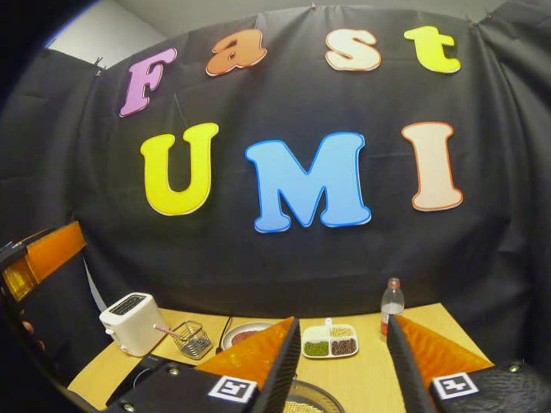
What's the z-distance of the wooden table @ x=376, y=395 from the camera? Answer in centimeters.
About 34.7 centimeters
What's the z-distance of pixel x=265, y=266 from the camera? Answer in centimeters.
About 77.3 centimeters
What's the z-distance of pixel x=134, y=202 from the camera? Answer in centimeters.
About 81.3 centimeters
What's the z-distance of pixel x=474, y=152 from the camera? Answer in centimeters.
About 58.2 centimeters
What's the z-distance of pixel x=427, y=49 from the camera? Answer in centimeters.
About 59.2 centimeters
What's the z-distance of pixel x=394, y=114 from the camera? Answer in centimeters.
About 64.4 centimeters
